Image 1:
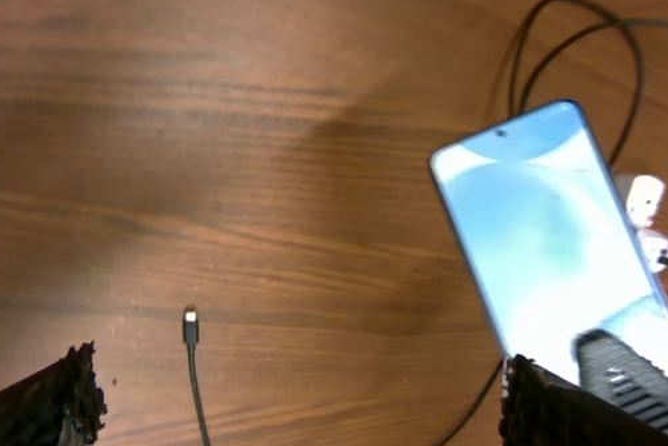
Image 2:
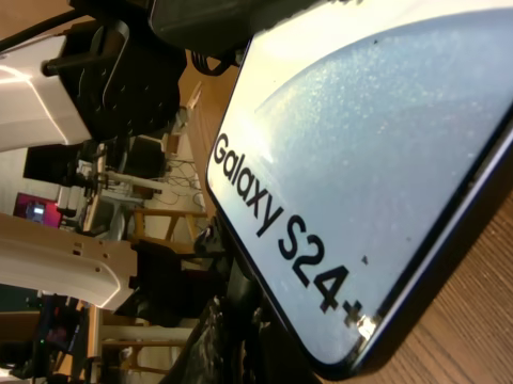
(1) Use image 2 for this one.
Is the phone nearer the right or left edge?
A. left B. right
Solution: B
